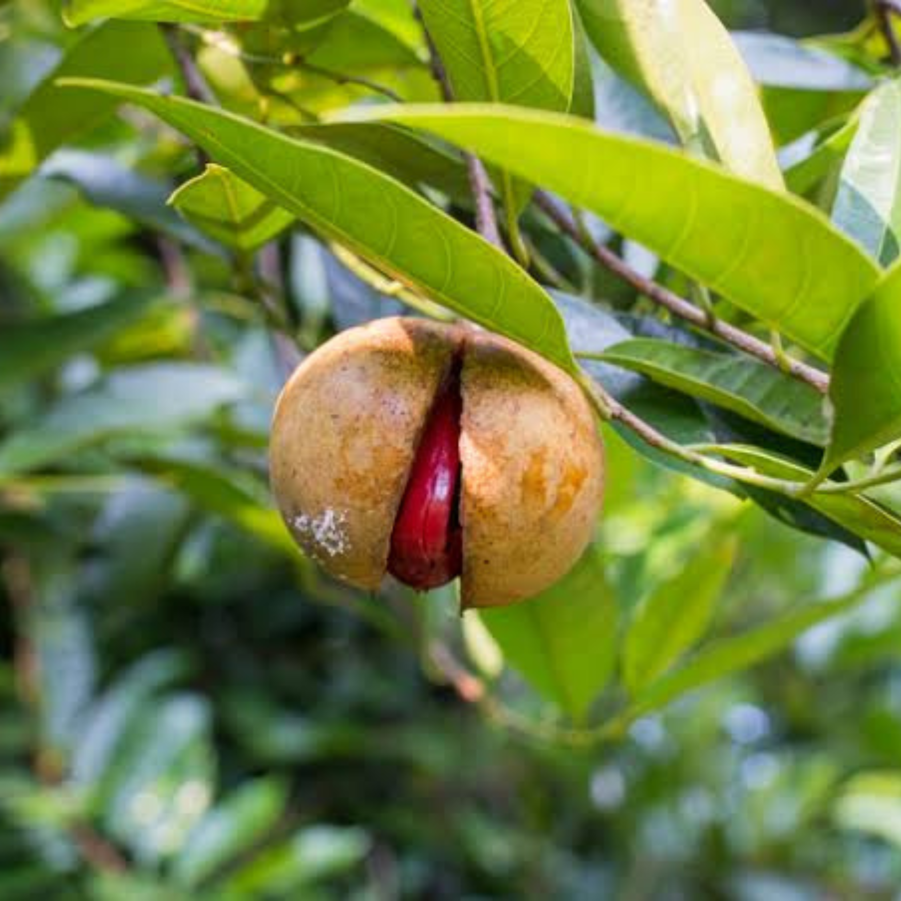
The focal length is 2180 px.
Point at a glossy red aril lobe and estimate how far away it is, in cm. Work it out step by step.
Position in the image: (432, 502)
Edges: (421, 590), (455, 372)
Size in the image = √((455 − 421)² + (590 − 372)²) = 221 px
Physical size ≈ 4.2 cm
Depth = focal length × physical size / size in the image = 2180 × 4.2 / 221 = 41.4 cm
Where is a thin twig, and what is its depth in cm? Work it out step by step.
Position in the image: (679, 302)
Edges: (535, 199), (827, 391)
Size in the image = √((827 − 535)² + (391 − 199)²) = 349 px
Physical size ≈ 7.1 cm
Depth = focal length × physical size / size in the image = 2180 × 7.1 / 349 = 44.3 cm
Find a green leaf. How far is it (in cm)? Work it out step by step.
Position in the image: (687, 230)
Edges: (359, 114), (860, 298)
Size in the image = √((860 − 359)² + (298 − 114)²) = 534 px
Physical size ≈ 8.4 cm
Depth = focal length × physical size / size in the image = 2180 × 8.4 / 534 = 34.3 cm
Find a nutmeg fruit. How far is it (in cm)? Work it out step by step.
Position in the image: (437, 460)
Edges: (275, 420), (599, 504)
Size in the image = √((599 − 275)² + (504 − 420)²) = 335 px
Physical size ≈ 6.4 cm
Depth = focal length × physical size / size in the image = 2180 × 6.4 / 335 = 41.6 cm
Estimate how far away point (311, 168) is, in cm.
36.5
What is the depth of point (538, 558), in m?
0.42
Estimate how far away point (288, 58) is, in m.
0.49
